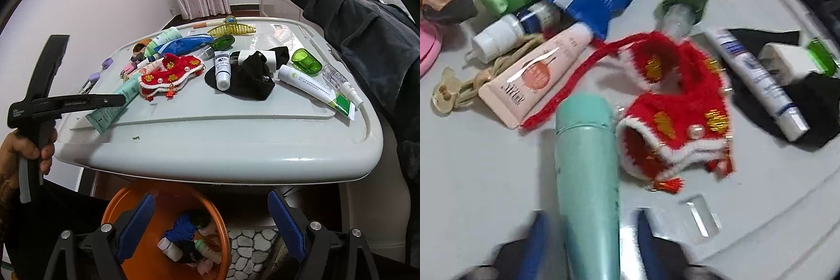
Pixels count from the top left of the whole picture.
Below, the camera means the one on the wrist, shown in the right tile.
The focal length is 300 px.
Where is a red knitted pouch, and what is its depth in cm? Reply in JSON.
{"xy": [680, 109], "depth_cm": 15.1}
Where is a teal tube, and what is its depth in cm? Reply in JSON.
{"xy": [586, 201], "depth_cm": 11.7}
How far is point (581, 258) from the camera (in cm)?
10.8
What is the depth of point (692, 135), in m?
0.147
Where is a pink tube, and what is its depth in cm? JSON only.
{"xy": [535, 75], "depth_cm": 16.0}
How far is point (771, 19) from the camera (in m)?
0.274
